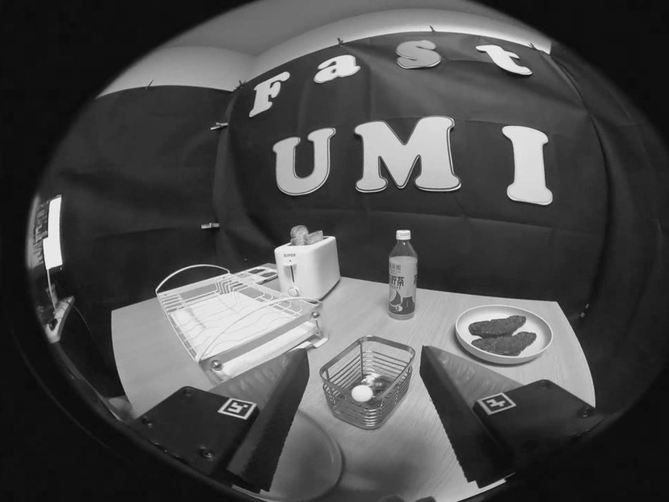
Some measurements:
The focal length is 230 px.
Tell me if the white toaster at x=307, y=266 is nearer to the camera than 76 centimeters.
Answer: yes
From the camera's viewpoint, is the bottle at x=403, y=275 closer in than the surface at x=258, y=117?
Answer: yes
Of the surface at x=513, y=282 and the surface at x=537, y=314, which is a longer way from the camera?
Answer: the surface at x=513, y=282
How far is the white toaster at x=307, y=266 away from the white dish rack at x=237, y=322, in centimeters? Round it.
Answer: approx. 22 centimeters
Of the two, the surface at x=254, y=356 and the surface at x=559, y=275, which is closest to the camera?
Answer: the surface at x=254, y=356
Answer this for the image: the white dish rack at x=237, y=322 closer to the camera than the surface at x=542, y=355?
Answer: no
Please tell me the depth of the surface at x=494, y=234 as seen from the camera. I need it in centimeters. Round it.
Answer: approx. 54 centimeters
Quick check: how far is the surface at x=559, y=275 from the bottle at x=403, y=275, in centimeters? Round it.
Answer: approx. 55 centimeters
